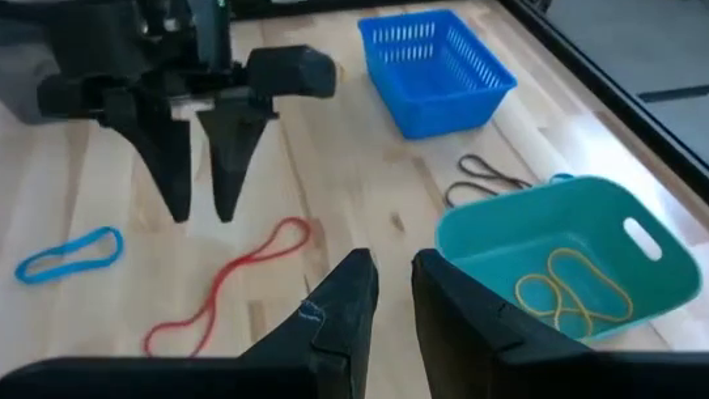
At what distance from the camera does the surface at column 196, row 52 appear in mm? 232
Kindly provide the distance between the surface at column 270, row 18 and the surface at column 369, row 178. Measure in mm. 317
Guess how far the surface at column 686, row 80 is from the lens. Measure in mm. 1963
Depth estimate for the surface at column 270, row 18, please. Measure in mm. 569
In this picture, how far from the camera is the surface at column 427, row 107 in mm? 376
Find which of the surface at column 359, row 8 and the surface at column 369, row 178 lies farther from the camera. surface at column 359, row 8
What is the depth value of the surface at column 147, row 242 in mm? 334
